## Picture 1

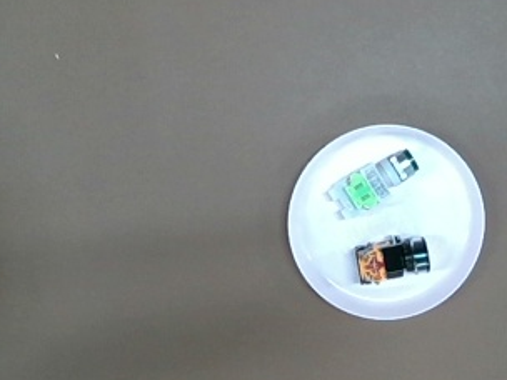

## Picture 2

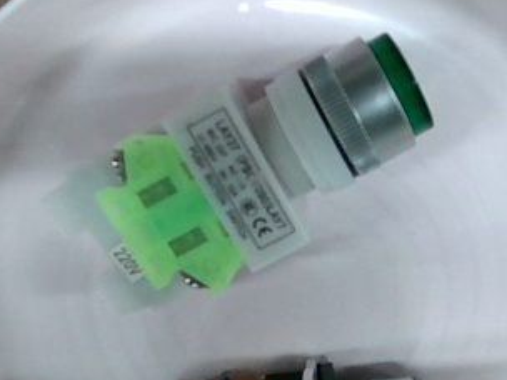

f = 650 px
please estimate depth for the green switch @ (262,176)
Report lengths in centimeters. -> 12.9 centimeters.
